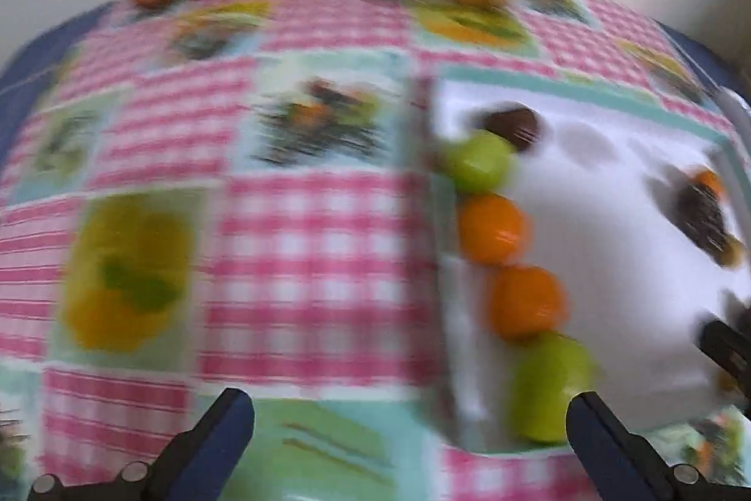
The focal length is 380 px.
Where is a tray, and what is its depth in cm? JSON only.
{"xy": [596, 187], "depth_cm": 22.1}
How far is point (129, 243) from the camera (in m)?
0.180
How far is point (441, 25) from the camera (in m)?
0.268
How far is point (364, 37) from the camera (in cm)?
25.0
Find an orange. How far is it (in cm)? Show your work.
Location: (494, 232)
Edge pixels: (493, 194), (493, 264)
Size in the image = 264 - 194 = 70 px
Physical size ≈ 3.4 cm
Depth = focal length · physical size / size in the image = 380 · 3.4 / 70 = 18.5 cm
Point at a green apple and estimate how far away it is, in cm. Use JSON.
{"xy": [555, 368], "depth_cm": 13.9}
